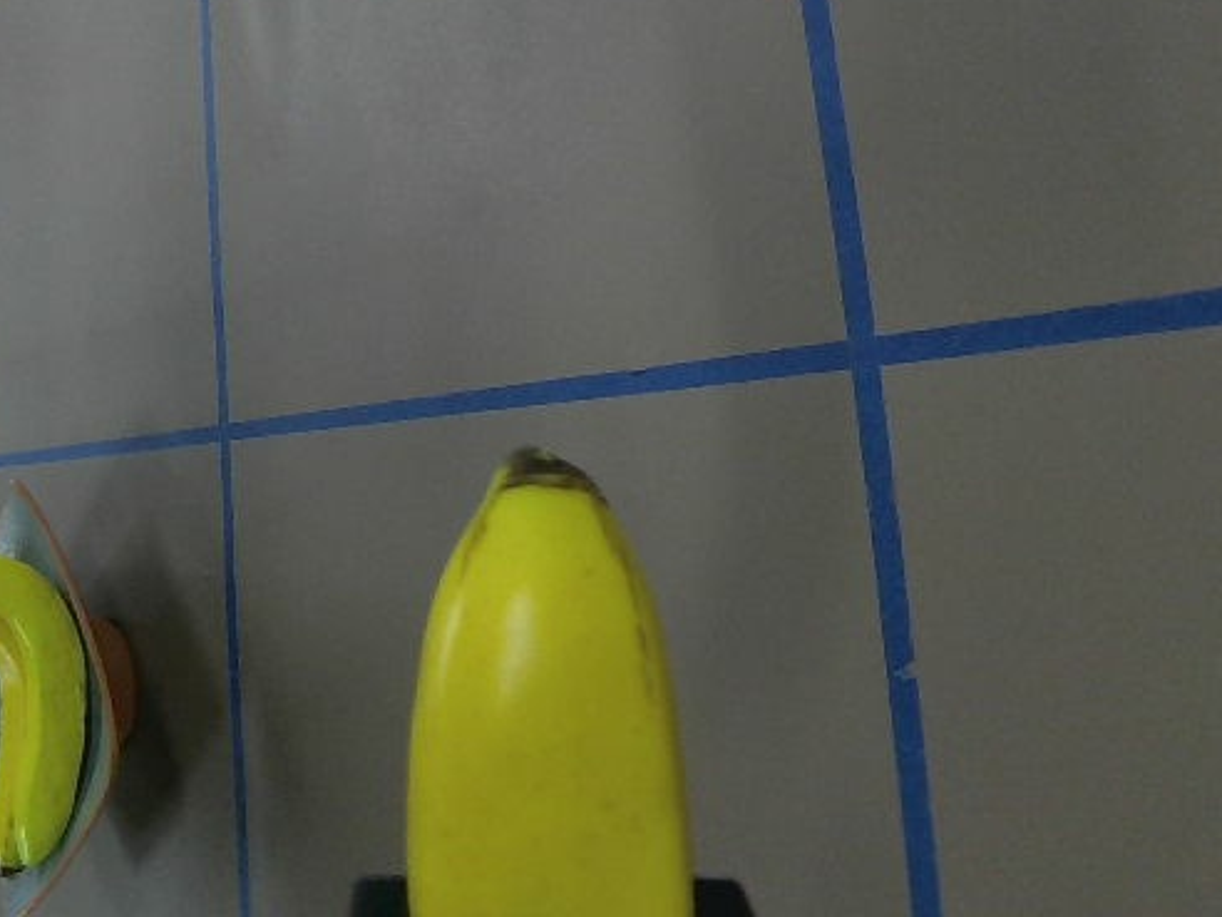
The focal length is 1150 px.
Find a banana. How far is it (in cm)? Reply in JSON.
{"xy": [542, 754], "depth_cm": 14.4}
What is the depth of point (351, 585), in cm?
58.0
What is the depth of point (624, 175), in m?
0.461
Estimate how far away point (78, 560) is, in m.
0.803
